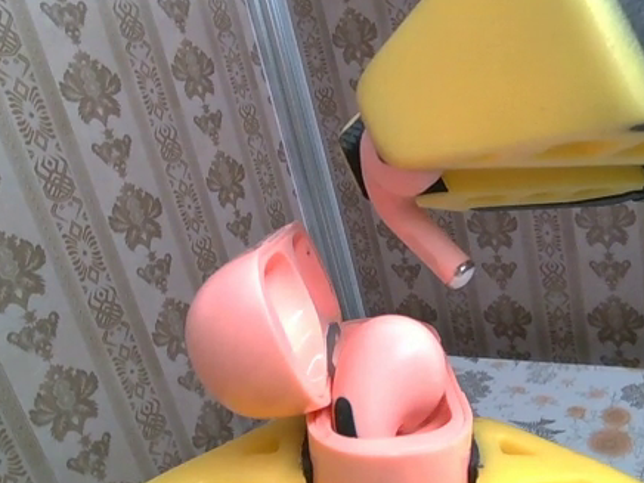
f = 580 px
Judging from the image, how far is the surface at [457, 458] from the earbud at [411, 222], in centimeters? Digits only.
4.4

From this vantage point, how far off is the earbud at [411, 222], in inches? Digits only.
3.9

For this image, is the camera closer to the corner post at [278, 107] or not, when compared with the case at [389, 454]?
No

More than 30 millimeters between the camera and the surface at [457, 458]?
Yes

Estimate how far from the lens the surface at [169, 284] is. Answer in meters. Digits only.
0.667

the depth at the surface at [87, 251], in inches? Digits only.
23.2

